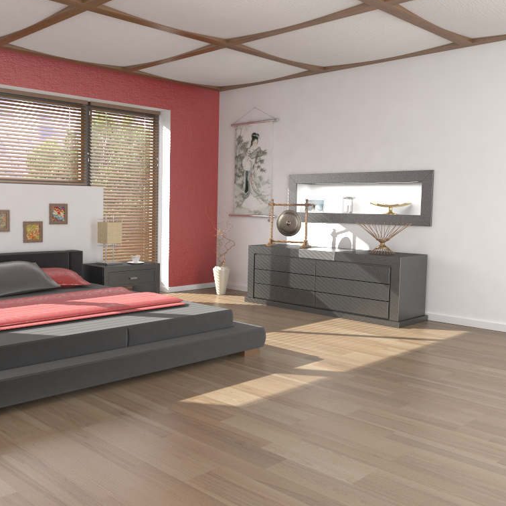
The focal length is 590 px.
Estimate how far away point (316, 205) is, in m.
6.441
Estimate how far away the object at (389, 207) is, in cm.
582.6
